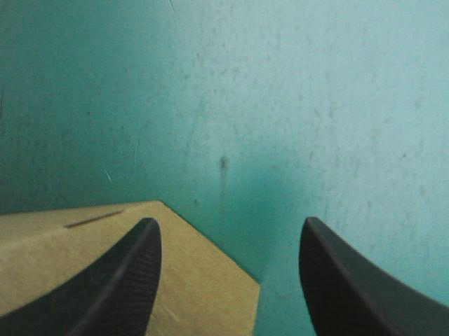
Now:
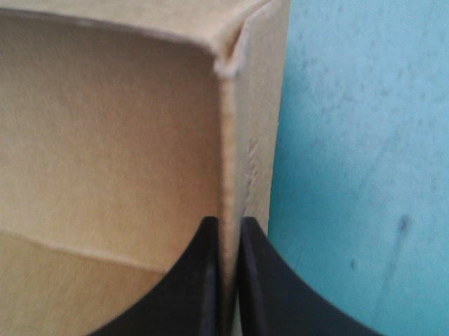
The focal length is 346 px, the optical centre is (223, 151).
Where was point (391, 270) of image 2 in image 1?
[223, 199]
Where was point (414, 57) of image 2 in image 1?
[198, 48]
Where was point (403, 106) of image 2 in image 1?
[200, 82]
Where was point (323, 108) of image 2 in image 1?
[149, 96]
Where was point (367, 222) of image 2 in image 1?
[199, 170]
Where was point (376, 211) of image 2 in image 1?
[202, 159]
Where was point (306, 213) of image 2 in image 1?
[156, 175]
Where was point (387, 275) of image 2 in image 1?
[221, 204]
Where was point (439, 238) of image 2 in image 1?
[247, 167]
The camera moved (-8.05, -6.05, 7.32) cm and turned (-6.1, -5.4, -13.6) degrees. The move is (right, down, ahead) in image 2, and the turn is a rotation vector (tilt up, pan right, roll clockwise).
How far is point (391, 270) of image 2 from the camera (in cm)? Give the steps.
Same point in image 1: (223, 199)
Lens distortion: small
Corrected for the turn = (223, 199) rotated by (6.1, 5.4, 13.6) degrees = (248, 165)
Parallax in x = 248 - 391 = -143 px
Pixels from centre = 248 - 223 = 25 px
Depth = (focal length × move right - pixels from centre × move ahead) / parallax = (346 × (-8.05) - 25 × 7.32) / (-143) = (-2785.3 - 183) / (-143) = -2968.3 / (-143) = 20.8 cm
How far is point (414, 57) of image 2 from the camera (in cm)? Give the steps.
Same point in image 1: (198, 48)
Lens distortion: small
Corrected for the turn = (198, 48) rotated by (6.1, 5.4, 13.6) degrees = (260, 7)
Parallax in x = 260 - 414 = -154 px
Pixels from centre = 260 - 223 = 37 px
Depth = (focal length × move right - pixels from centre × move ahead) / parallax = (346 × (-8.05) - 37 × 7.32) / (-154) = (-2785.3 - 270.84) / (-154) = -3056.14 / (-154) = 19.8 cm
